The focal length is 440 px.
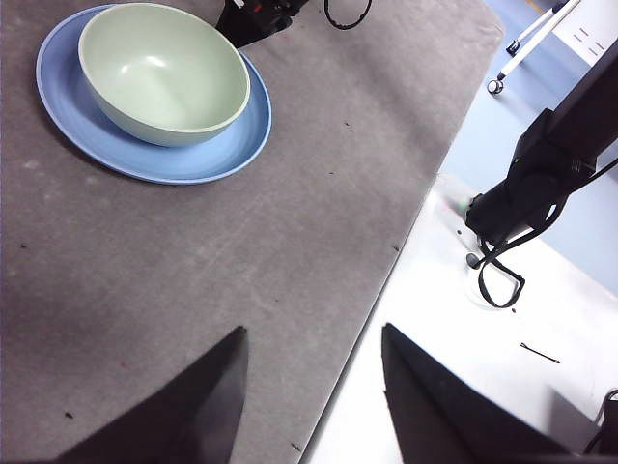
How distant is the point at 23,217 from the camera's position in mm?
322

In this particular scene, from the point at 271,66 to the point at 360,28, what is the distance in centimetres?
18.4

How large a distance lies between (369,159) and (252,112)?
14.6cm

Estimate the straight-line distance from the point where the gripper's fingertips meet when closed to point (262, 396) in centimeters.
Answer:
24.2

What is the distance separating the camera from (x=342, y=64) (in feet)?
1.858

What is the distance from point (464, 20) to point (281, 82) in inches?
17.51

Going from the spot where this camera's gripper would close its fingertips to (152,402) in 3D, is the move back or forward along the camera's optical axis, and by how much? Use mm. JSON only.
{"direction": "back", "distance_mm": 41}

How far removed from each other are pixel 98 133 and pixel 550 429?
0.514 m

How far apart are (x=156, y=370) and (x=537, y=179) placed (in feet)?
1.207

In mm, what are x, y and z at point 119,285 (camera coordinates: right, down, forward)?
(-148, 40, 330)

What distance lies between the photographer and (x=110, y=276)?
0.330 metres

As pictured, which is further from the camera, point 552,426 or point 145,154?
point 552,426

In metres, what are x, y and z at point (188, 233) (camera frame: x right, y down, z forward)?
(-0.108, 0.001, 0.373)

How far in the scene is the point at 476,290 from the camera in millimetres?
490

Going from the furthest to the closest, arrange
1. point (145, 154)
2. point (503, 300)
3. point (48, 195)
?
point (503, 300) > point (145, 154) > point (48, 195)

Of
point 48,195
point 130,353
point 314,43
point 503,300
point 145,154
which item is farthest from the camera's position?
point 314,43

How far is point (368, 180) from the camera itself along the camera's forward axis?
49.4 cm

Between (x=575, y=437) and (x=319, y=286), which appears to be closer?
(x=319, y=286)

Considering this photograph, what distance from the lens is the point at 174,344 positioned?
1.080 ft

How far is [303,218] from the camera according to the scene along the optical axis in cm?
43.2

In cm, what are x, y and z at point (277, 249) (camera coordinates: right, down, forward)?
(-3.6, 1.6, 40.4)

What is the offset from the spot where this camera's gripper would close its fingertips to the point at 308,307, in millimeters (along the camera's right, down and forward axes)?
(-8, 38, 268)

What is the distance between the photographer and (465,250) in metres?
0.510

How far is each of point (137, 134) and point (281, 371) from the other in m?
0.227

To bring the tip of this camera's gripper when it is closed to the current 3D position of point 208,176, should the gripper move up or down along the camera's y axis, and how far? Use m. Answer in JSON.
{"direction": "up", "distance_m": 0.079}

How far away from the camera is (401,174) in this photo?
0.522 metres

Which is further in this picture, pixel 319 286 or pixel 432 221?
pixel 432 221
